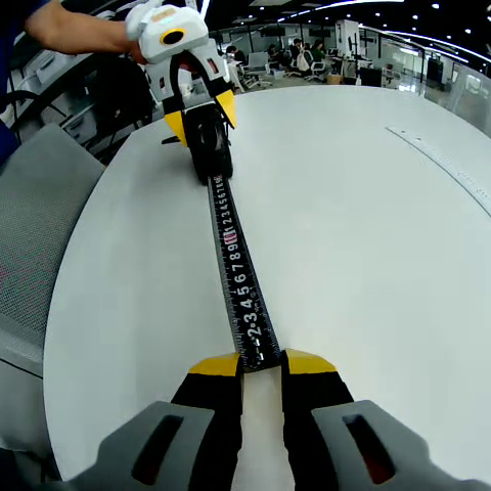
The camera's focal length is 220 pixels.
Q: Edge to edge, how wide is the tape measure?
A: 23 millimetres
Q: Compute the depth of the tape measure in camera coordinates.
A: 116 millimetres
